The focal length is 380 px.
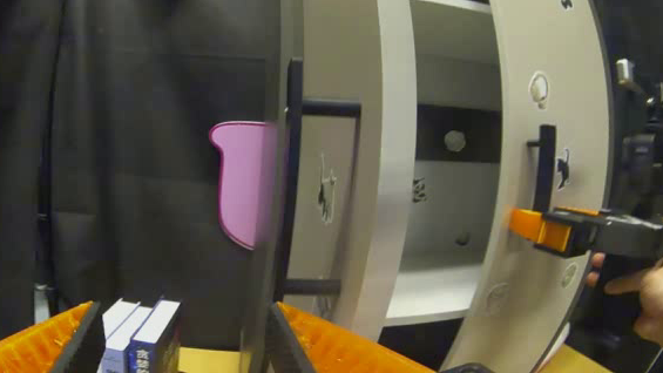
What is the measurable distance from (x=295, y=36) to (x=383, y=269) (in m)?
0.28

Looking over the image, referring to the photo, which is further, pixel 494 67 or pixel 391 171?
pixel 494 67

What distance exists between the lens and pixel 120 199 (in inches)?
24.62

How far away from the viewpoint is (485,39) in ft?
1.93

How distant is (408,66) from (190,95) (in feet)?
1.87

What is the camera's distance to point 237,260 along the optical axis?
0.70m

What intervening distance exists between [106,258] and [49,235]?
125 mm

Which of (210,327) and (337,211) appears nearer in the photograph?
(337,211)

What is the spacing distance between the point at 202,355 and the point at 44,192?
1.598 ft

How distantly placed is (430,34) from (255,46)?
1.079 feet

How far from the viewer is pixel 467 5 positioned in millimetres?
470

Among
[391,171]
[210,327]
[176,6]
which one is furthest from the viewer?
[210,327]

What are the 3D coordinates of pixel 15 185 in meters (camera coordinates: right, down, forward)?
(-0.494, 0.014, 0.443)

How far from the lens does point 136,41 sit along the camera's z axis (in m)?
0.58

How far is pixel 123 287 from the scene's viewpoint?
2.147ft

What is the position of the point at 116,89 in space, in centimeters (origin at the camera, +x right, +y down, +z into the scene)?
(-38.8, -20.3, 58.4)

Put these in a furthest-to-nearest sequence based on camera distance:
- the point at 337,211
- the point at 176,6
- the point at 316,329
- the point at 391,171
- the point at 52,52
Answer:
the point at 176,6 → the point at 52,52 → the point at 337,211 → the point at 391,171 → the point at 316,329

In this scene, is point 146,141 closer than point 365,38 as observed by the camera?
No

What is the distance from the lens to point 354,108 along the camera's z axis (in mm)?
195

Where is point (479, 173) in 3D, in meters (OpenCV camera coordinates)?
(0.335, -0.023, 0.794)

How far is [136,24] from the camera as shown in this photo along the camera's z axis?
1.889ft

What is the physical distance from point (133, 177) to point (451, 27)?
64.5 cm

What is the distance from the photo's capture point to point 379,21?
159mm
